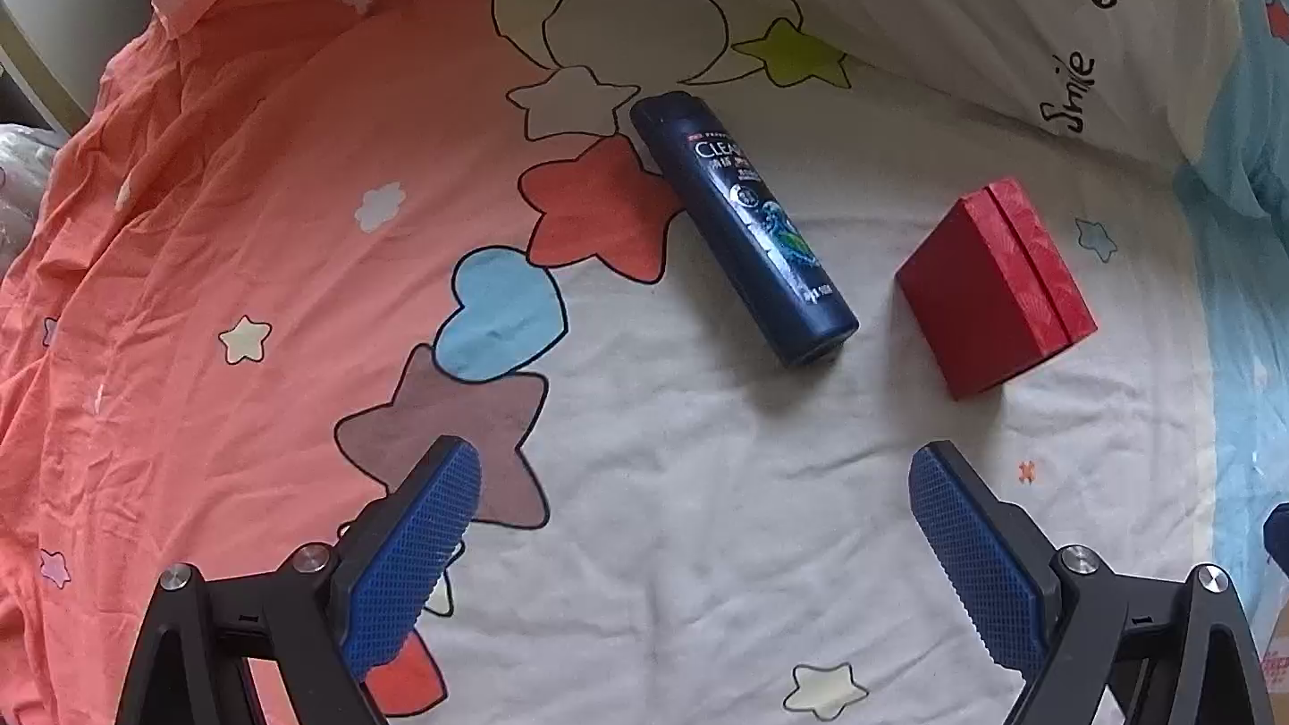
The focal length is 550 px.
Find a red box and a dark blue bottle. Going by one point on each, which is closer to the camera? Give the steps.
Red box: pixel (990, 289), depth: about 18.3 cm
Dark blue bottle: pixel (796, 305), depth: about 20.4 cm
Comparison: 18.3 < 20.4
Closer: red box
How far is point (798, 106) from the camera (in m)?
0.284
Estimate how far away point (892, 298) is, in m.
0.240
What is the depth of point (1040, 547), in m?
0.069
